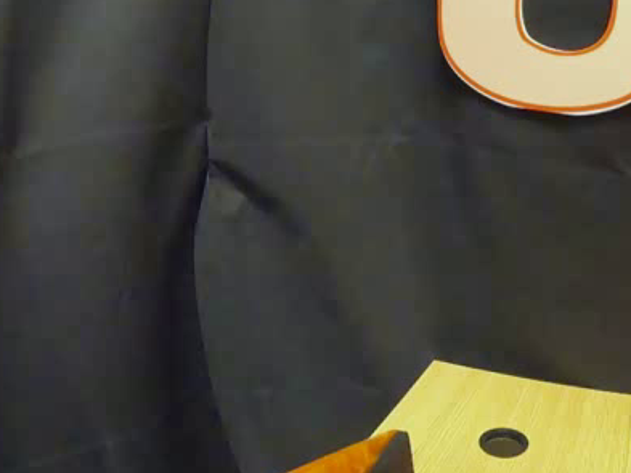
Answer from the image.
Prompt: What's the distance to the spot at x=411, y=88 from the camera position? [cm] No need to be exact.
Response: 61 cm

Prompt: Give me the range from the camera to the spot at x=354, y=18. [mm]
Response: 605 mm

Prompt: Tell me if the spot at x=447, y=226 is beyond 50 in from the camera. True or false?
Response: False

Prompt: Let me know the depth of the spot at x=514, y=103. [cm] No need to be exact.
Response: 53 cm

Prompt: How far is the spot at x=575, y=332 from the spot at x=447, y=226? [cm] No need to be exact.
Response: 23 cm

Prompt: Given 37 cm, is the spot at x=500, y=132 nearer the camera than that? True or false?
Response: False

